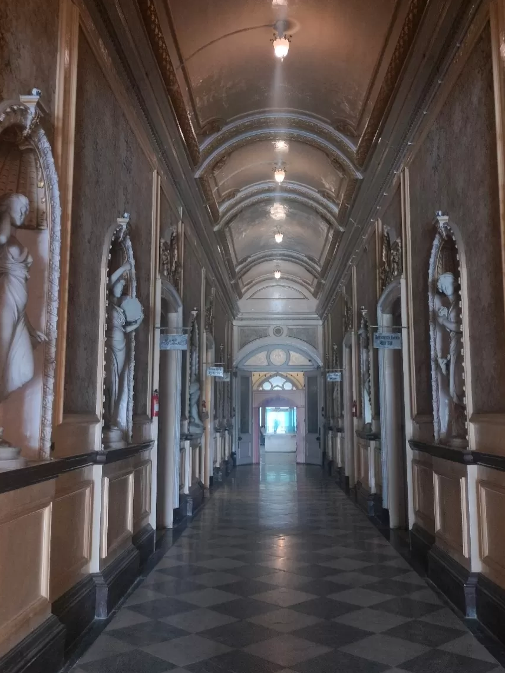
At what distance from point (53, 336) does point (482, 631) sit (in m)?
3.47

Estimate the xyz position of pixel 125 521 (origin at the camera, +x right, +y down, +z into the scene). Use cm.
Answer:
(-115, 168, 611)

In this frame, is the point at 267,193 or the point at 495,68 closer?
the point at 495,68

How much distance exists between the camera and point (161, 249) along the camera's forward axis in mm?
7984

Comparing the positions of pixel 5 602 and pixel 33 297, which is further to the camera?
pixel 33 297

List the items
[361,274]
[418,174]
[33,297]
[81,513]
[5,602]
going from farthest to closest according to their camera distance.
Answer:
[361,274]
[418,174]
[81,513]
[33,297]
[5,602]

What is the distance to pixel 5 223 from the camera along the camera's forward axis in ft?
11.4

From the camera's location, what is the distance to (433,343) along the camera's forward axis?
6084 millimetres

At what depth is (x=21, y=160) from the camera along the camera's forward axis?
3.99m

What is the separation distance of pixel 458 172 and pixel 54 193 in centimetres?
325

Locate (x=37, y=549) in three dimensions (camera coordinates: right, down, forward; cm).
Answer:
(-120, 119, 378)

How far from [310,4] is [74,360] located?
4.25 m

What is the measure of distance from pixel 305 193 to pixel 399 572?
7.71m

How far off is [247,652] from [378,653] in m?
0.81

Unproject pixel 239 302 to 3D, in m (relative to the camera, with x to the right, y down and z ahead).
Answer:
(-0.41, -1.09, 21.32)

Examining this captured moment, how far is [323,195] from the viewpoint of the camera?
39.1 feet

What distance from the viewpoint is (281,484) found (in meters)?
15.1

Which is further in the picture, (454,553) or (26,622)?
(454,553)

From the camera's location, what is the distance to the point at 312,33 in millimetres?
7012

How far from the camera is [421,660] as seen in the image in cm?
397

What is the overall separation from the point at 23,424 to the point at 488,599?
3.32 meters

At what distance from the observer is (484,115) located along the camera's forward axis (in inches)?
188

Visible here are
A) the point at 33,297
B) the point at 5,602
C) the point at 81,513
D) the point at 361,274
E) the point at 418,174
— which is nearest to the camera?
the point at 5,602
